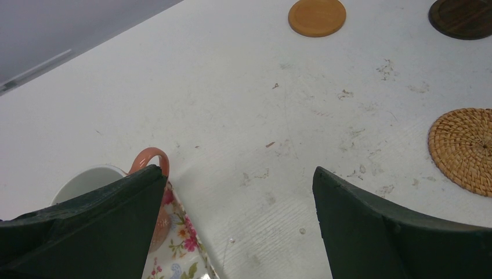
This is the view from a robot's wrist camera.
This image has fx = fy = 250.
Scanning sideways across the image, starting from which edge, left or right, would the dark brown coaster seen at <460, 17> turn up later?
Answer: Left
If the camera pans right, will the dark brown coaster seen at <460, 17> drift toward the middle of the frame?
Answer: Yes
